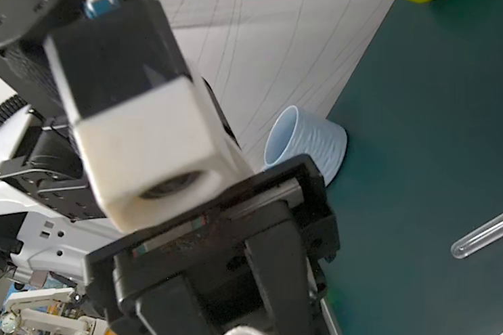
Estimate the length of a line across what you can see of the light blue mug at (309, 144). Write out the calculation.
True size ≈ 10.9 cm
Edges: (269, 133), (343, 154)
Size in the image = √((343 - 269)² + (154 - 133)²) = 77 px
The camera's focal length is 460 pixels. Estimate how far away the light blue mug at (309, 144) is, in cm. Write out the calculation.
Depth = focal length · true size / size in the image = 460 · 10.9 / 77 = 65.1 cm
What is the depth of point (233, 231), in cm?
15.7
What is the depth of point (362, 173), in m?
0.589
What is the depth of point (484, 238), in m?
0.387
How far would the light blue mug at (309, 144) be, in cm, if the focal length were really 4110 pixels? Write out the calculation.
Depth = focal length · true size / size in the image = 4110 · 10.9 / 77 = 581.8 cm
